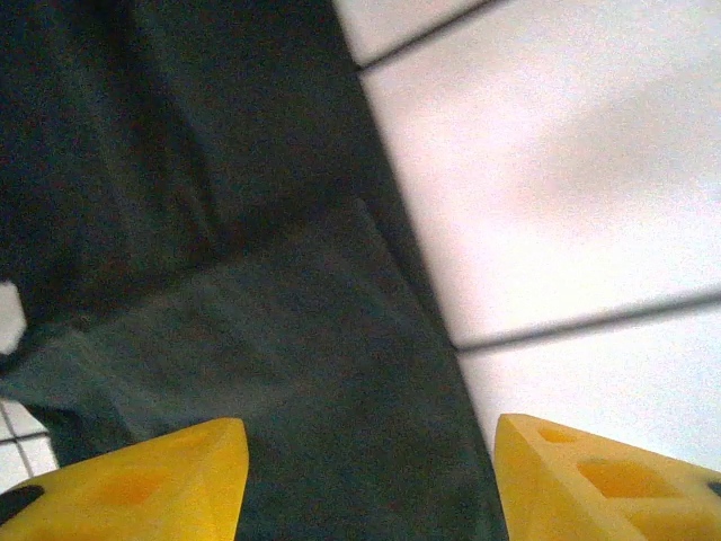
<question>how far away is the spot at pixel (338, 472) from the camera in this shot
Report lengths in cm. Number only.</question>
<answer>18.1</answer>
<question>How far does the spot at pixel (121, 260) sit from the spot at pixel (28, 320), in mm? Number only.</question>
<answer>86</answer>
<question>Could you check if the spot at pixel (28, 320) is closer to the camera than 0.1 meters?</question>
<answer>nope</answer>
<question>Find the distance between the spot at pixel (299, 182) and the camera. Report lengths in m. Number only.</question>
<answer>0.160</answer>
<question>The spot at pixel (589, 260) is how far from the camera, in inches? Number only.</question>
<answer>5.2</answer>
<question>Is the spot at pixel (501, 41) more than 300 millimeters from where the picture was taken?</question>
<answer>nope</answer>
